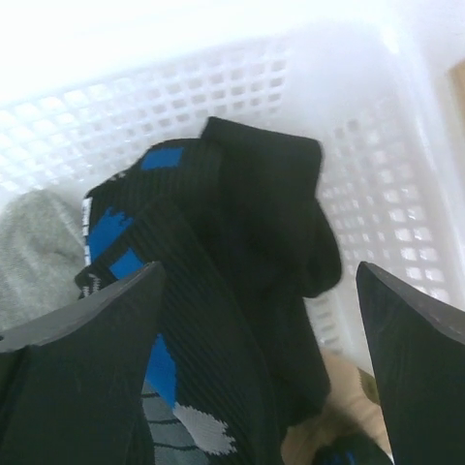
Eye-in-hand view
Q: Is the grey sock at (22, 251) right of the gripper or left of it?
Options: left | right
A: left
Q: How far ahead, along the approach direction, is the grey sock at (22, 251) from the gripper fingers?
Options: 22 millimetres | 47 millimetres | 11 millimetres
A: 47 millimetres
